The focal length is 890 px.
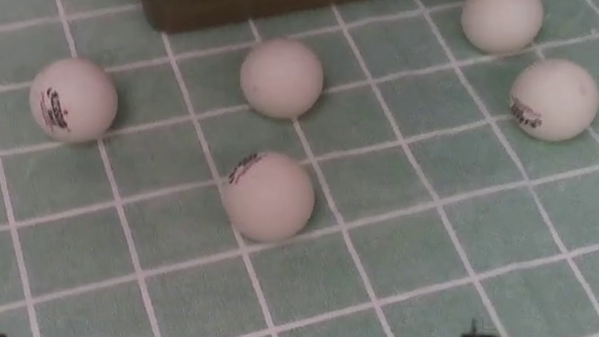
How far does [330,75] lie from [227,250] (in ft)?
0.39

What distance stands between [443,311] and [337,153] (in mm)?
91

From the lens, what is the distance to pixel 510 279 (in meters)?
0.41

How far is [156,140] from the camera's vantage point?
42.3 centimetres

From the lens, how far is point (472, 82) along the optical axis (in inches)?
18.68

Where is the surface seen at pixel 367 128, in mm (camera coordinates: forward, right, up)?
(447, 34, 20)

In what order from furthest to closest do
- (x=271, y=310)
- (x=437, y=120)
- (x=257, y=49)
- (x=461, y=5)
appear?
(x=461, y=5) → (x=437, y=120) → (x=257, y=49) → (x=271, y=310)

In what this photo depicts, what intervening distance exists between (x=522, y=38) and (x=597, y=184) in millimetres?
83

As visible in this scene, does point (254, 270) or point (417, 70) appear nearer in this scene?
point (254, 270)

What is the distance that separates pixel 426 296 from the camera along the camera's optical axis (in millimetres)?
399

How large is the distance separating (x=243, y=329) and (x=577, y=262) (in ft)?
0.52

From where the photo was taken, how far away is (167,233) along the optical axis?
39.6cm

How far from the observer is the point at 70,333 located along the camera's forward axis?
1.188ft

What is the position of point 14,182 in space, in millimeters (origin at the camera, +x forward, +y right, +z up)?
(397, -130, -7)

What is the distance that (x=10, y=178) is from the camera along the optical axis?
1.307 ft

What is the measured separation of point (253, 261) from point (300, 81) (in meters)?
0.09

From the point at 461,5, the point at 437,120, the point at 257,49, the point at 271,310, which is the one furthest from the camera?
the point at 461,5

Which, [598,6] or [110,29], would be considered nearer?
[110,29]

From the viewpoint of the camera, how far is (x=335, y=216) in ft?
1.36

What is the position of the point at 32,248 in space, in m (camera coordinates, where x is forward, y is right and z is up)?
(0.380, -0.116, -0.035)

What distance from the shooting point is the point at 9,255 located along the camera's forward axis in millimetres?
377

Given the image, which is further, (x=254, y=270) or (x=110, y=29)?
(x=110, y=29)
